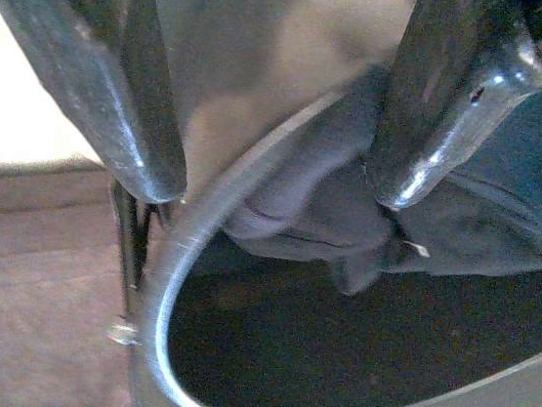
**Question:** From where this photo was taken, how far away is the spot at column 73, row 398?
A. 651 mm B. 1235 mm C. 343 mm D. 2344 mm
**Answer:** A

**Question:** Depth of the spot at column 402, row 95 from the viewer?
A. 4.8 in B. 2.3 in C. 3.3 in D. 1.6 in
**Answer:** C

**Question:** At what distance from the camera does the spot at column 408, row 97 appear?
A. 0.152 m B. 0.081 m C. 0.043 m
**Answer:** B

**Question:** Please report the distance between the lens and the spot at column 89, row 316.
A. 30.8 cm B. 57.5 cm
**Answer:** B

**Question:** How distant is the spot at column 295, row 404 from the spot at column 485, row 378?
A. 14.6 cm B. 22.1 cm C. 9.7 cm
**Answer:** A

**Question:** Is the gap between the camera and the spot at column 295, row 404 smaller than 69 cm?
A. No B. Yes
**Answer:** B

